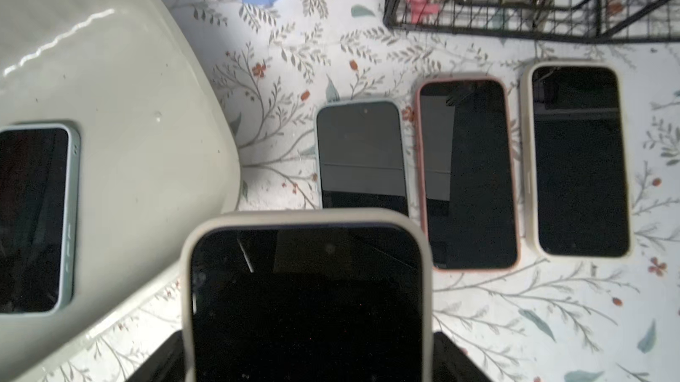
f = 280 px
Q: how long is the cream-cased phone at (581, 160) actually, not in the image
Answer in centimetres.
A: Around 15.5cm.
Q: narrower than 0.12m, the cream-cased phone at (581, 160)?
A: Yes.
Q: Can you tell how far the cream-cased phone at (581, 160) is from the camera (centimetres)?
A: Around 23.7cm.
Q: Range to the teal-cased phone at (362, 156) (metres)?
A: Around 0.244m.
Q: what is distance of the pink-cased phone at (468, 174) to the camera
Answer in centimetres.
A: Around 23.9cm.
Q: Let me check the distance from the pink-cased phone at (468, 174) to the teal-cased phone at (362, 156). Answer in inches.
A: Around 3.5in.
